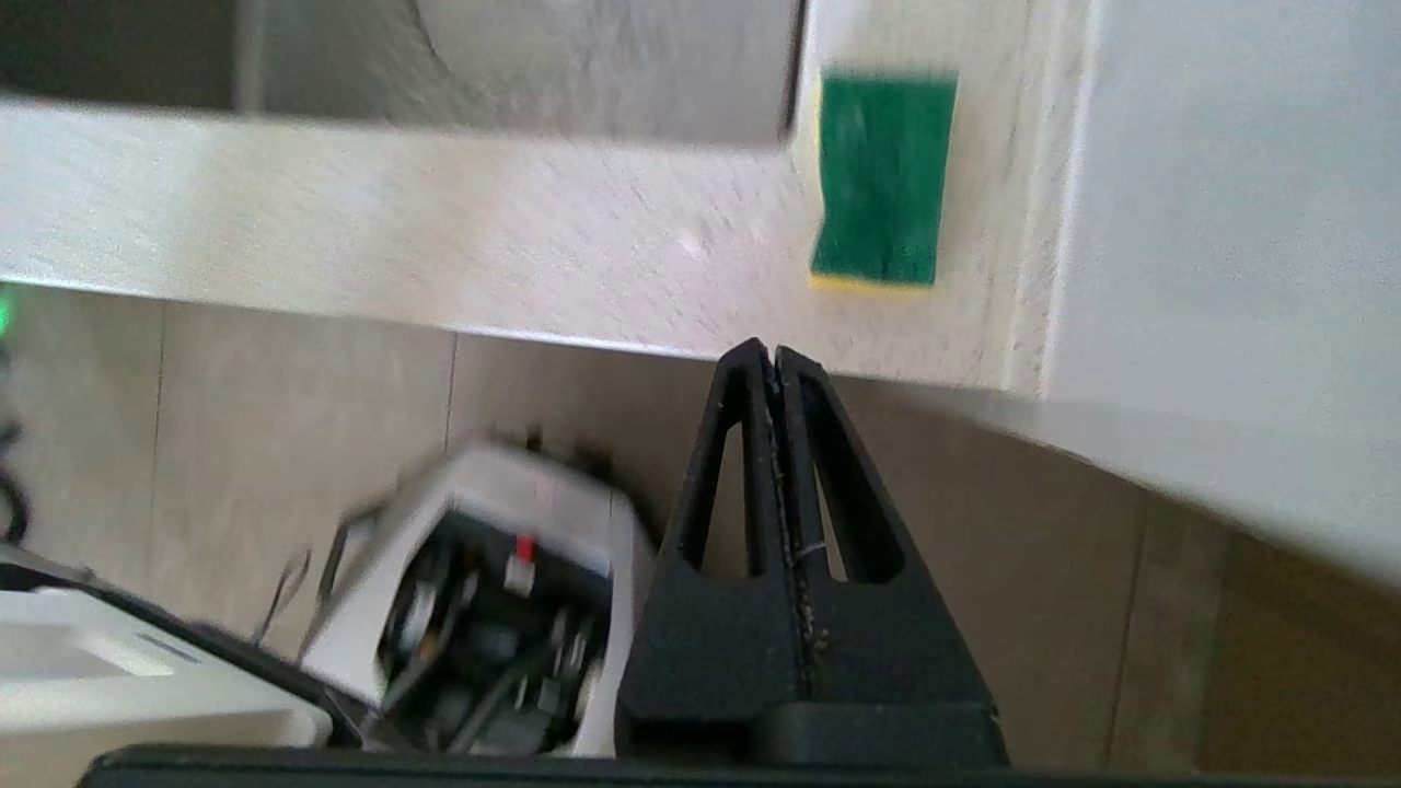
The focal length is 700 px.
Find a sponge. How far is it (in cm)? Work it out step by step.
Position in the image: (888, 113)
Edges: (874, 282), (890, 76)
Span in the image = sqrt((890 - 874)^2 + (282 - 76)^2) = 207 px
True span ≈ 9.8 cm
Distance from the camera = focal length * true span / span in the image = 700 * 9.8 / 207 = 33.1 cm
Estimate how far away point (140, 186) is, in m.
0.383
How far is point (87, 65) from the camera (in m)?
0.487
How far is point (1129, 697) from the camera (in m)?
1.351
